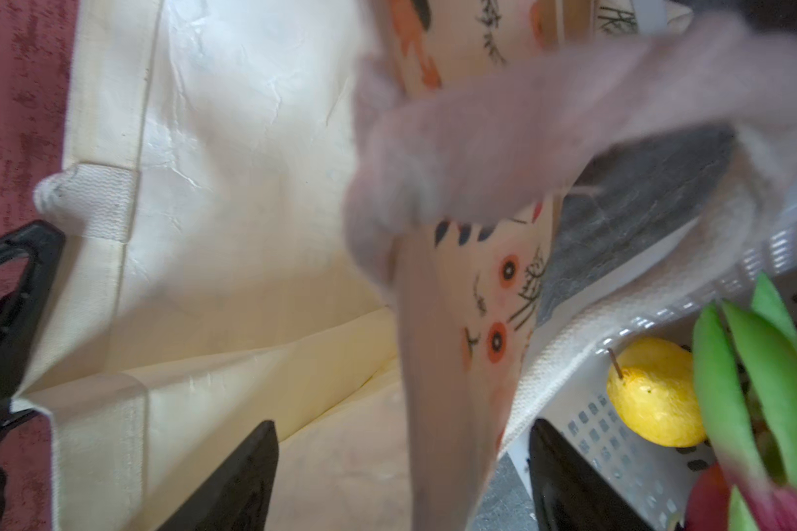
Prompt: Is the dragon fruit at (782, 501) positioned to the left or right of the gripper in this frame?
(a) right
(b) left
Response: a

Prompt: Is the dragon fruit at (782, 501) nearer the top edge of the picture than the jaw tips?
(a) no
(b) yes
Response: a

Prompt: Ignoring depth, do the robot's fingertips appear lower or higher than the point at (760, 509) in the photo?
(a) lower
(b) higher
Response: b

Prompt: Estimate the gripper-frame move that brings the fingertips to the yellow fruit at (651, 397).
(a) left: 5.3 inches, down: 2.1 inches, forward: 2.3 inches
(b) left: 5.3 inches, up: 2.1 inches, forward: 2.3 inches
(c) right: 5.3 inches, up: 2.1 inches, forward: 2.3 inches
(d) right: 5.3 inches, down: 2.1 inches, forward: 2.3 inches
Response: d

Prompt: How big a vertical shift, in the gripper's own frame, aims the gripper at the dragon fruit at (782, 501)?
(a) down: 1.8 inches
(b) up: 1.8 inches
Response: a

